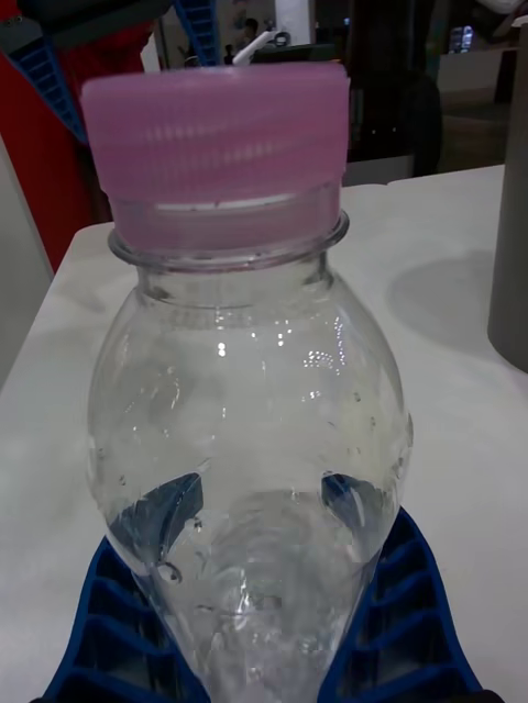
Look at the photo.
Between pixel (351, 271) and pixel (480, 445), which is at greater depth?
a. pixel (351, 271)
b. pixel (480, 445)
-> a.
Can you tell how far pixel (66, 95) is from the camera?
a. 0.787 meters
b. 0.499 meters
c. 0.316 meters
-> c.
Which one is deeper in the image, pixel (83, 403) or pixel (57, 202)?
a. pixel (57, 202)
b. pixel (83, 403)
-> a.
Let me know the depth of pixel (460, 434).
a. 0.068 meters
b. 0.287 meters
c. 0.140 meters
-> b.
